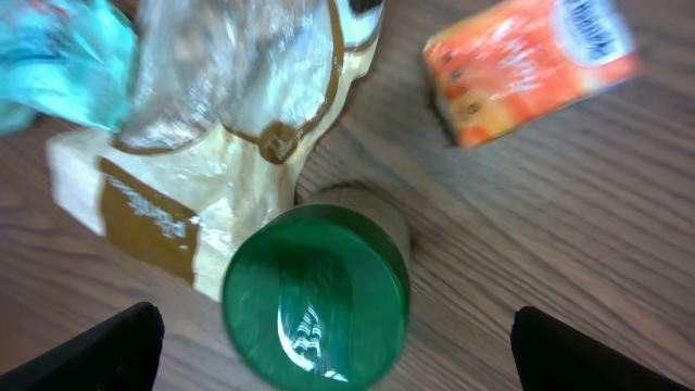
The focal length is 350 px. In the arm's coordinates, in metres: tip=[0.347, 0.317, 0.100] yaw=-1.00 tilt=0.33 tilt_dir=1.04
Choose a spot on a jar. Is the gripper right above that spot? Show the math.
Jar: at (315, 293)
Going straight down, the gripper lands at: (349, 306)
Gap right in the picture: about -0.010 m
Gap up in the picture: about 0.003 m
Picture right, in the arm's axes = (cos(yaw), sin(yaw)) = (cos(-1.00), sin(-1.00)) = (0.540, -0.841)
Picture up, in the arm's axes = (-sin(yaw), cos(yaw)) = (0.841, 0.540)
Move = gap right * picture right + gap up * picture up = -0.010 * (0.540, -0.841) + 0.003 * (0.841, 0.540) = (-0.003, 0.010) m
Target = tip + move = (0.347, 0.317) + (-0.003, 0.010) = (0.344, 0.327) m
Length of the move = sqrt((-0.003)^2 + 0.010^2) = 0.010 m
Lined up (within 0.02 m)? 0.010 < 0.02, so yes
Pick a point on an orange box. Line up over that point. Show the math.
Orange box: at (527, 71)
Going straight down, the gripper lands at: (349, 306)
Gap right in the picture: about 0.066 m
Gap up in the picture: about 0.078 m
Picture right, in the arm's axes = (cos(yaw), sin(yaw)) = (cos(-1.00), sin(-1.00)) = (0.540, -0.841)
Picture up, in the arm's axes = (-sin(yaw), cos(yaw)) = (0.841, 0.540)
Move = gap right * picture right + gap up * picture up = 0.066 * (0.540, -0.841) + 0.078 * (0.841, 0.540) = (0.101, -0.013) m
Target = tip + move = (0.347, 0.317) + (0.101, -0.013) = (0.448, 0.304) m
Length of the move = sqrt(0.101^2 + (-0.013)^2) = 0.102 m
Already lined up (within 0.02 m)? 0.102 >= 0.02, so no
